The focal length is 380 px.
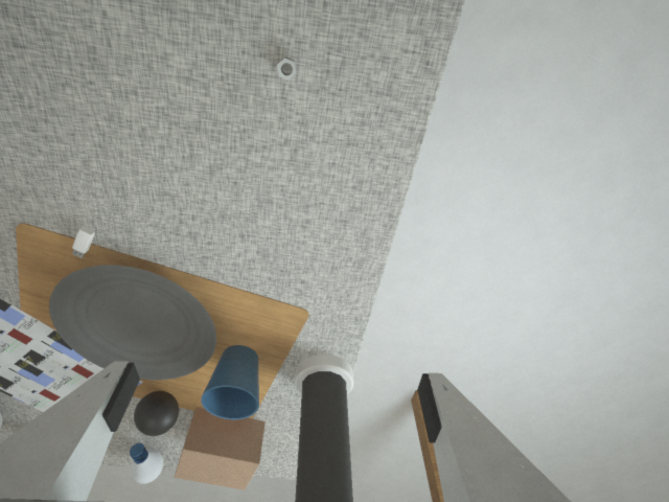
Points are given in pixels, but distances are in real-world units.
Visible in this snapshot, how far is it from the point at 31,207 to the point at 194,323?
0.769 feet

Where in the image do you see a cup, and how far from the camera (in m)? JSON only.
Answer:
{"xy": [234, 374], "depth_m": 0.502}

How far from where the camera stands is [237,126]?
37.4 centimetres

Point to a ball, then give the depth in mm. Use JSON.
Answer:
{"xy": [156, 413], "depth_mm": 564}

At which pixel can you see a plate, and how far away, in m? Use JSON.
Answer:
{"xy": [133, 321], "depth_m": 0.517}

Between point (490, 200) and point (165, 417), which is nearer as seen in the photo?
point (165, 417)

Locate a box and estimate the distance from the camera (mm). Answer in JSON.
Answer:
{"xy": [221, 450], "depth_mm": 601}

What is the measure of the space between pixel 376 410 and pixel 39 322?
62.22 inches

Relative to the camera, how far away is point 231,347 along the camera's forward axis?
55.1 cm

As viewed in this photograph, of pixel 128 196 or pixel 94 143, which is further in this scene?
pixel 128 196

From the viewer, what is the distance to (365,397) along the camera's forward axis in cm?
175.9

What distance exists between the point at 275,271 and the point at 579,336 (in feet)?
4.995

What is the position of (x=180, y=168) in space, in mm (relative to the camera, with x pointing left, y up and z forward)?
(165, 88, 398)

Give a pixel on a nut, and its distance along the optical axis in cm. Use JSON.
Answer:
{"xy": [280, 68], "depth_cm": 33.8}

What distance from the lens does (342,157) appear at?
0.396 meters

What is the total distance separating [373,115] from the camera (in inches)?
14.66

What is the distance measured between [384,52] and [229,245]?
26.7cm

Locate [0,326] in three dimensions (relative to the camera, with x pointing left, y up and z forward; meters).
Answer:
(0.478, -0.108, 0.523)

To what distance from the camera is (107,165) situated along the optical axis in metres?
0.393

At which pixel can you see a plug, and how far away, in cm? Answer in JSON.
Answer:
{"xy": [83, 242], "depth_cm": 43.3}

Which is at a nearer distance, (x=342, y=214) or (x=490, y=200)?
(x=342, y=214)

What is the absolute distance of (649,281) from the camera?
4.562ft

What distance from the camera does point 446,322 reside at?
4.882 ft
